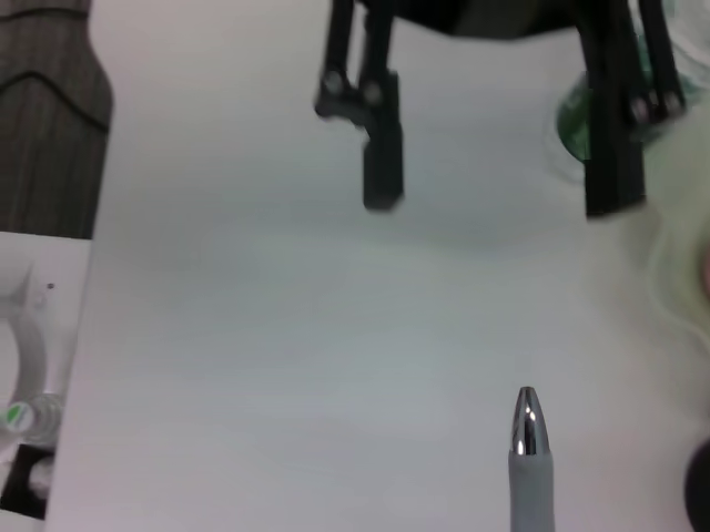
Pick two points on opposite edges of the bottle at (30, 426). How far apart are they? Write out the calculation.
Physical size ≈ 5.3 cm
Endpoints: (28, 443), (35, 397)
Size in pixels = √((35 - 28)² + (443 - 397)²) = 47 px
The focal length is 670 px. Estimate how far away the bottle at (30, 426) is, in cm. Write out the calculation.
Depth = focal length × physical size / size in pixels = 670 × 5.3 / 47 = 75.6 cm
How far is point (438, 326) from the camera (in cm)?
41.3
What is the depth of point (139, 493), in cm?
37.8
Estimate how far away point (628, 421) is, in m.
0.407
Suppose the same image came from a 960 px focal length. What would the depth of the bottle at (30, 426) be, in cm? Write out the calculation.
Depth = focal length × physical size / size in pixels = 960 × 5.3 / 47 = 108.3 cm
